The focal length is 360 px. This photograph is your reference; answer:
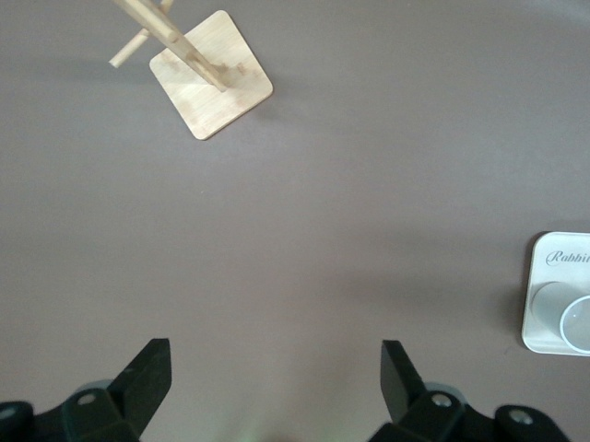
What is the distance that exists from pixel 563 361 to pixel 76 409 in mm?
797

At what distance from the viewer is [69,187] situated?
651mm

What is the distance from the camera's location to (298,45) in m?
0.598

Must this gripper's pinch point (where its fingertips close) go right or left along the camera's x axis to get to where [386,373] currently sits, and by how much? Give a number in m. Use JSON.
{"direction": "right", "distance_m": 0.046}

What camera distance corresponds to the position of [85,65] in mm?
622

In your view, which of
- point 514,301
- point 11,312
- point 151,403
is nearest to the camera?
point 151,403

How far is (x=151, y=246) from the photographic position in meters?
0.658

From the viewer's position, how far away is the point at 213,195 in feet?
2.097

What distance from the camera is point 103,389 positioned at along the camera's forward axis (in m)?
0.112

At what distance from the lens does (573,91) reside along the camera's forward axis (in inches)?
22.97

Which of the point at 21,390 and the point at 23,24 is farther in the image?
the point at 21,390

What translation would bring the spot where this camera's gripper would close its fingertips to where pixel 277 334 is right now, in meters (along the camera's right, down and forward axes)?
(-0.029, 0.143, 0.503)

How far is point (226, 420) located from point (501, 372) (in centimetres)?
52.9

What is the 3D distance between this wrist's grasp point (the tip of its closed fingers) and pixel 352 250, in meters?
0.487

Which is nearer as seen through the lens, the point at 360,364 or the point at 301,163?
the point at 301,163

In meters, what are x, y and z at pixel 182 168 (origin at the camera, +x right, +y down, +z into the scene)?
(-0.205, -0.101, 0.636)

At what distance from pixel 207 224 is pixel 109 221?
0.610 feet

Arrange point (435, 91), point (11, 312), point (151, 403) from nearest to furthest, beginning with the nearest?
point (151, 403)
point (435, 91)
point (11, 312)

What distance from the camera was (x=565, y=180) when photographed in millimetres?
603

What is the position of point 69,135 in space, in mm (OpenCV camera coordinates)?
(-412, -161, 639)

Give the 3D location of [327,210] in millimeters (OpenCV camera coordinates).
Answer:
(53, -26, 632)

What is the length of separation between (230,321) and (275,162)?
0.306m

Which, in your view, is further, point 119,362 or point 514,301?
point 119,362

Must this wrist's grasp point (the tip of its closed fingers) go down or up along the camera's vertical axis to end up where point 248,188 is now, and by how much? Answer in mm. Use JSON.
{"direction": "up", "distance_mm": 127}

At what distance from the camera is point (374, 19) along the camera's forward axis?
586mm

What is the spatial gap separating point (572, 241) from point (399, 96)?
0.392m

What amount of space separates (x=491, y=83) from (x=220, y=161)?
477 millimetres
